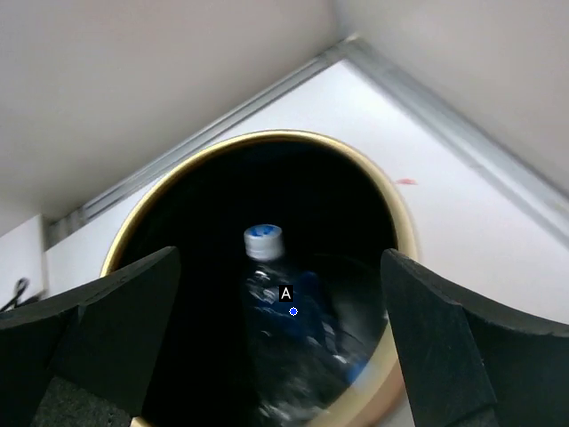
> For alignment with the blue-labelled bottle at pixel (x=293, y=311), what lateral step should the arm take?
Right by 7 millimeters
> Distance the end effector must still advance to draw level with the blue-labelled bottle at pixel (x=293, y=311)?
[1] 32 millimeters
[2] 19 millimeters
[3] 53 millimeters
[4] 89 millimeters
3
